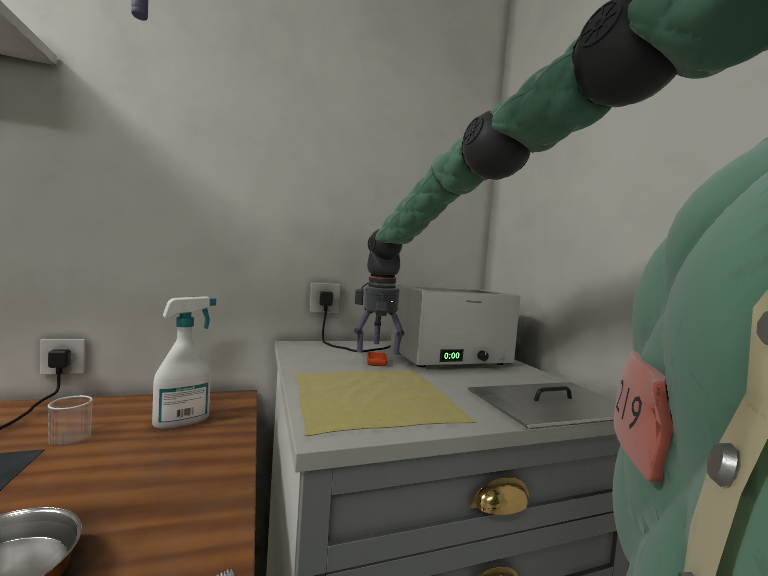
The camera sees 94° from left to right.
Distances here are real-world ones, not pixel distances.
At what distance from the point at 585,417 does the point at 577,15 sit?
3.101 ft

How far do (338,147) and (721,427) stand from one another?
3.374ft

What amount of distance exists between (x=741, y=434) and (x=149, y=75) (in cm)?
112.9

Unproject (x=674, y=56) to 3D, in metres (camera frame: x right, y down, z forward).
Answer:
(0.261, -0.208, 0.323)

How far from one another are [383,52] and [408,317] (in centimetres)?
76.0

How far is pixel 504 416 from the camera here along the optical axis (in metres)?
0.588

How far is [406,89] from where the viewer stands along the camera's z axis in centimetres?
105.5

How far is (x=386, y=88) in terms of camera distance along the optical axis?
1.036 m

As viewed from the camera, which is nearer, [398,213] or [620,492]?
[620,492]

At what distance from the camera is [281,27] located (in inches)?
36.69

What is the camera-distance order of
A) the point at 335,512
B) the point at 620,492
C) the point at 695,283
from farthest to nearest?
the point at 335,512, the point at 620,492, the point at 695,283

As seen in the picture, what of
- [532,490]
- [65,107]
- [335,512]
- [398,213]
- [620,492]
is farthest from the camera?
[65,107]

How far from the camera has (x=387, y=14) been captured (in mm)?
1018

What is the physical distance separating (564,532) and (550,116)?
0.641 meters

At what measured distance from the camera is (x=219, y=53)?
89.1 cm

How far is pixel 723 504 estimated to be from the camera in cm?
7.8

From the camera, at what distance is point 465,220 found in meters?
1.157

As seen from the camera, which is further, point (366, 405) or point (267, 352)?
point (267, 352)

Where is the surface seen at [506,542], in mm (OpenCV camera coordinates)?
(190, 395, 558)

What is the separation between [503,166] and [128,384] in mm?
977

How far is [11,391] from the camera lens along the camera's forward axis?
2.676ft

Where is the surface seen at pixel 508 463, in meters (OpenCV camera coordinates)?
(0.189, 0.266, 0.546)
